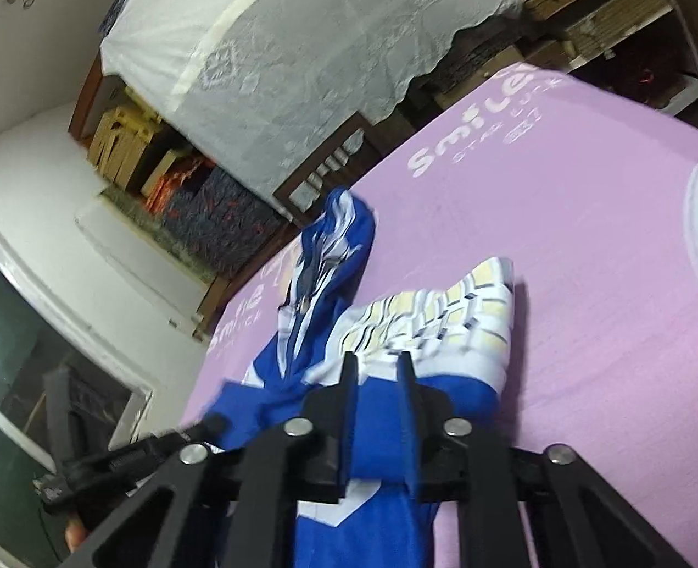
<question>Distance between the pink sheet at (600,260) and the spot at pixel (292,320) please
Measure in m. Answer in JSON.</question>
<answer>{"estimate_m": 0.336}</answer>
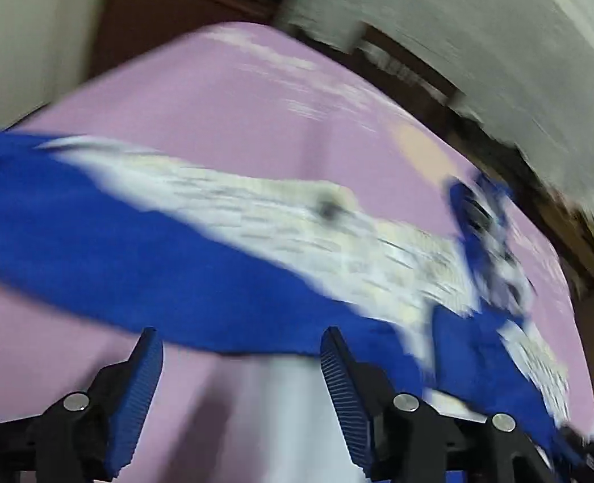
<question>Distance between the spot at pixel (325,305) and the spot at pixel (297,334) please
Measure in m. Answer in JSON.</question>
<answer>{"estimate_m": 0.030}</answer>
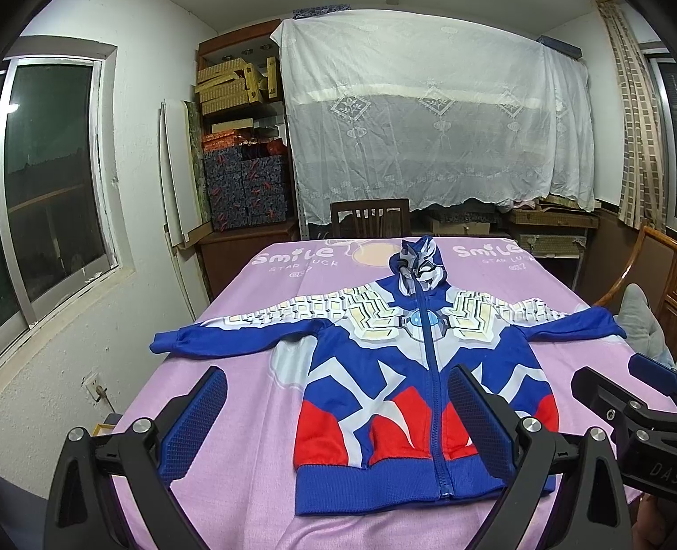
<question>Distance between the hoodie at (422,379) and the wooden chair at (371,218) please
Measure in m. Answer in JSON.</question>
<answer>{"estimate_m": 0.979}</answer>
